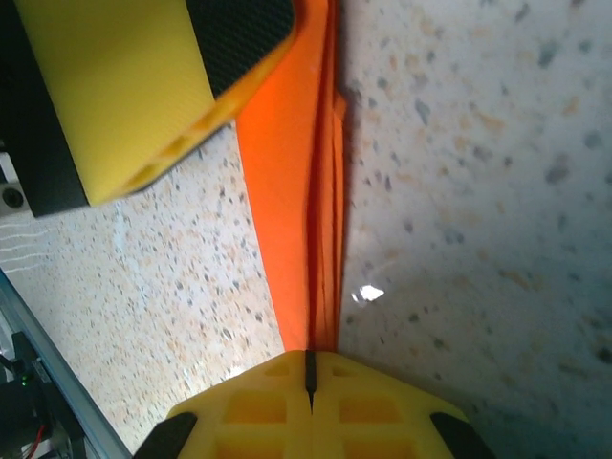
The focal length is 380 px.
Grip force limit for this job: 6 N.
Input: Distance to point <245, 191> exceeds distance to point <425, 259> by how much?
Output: 3.3 centimetres.
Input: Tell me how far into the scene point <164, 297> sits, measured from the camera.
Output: 15.1 centimetres.
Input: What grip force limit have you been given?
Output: 6 N
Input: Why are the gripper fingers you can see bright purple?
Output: They're yellow and black, not purple.
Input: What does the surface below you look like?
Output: It is a pale, slightly shiny surface speckled with grey and tan flecks.
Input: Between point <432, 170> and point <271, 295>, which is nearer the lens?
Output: Point <432, 170>.
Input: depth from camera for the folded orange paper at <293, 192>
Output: 8.5 centimetres.
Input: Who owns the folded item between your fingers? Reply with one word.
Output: Unknown
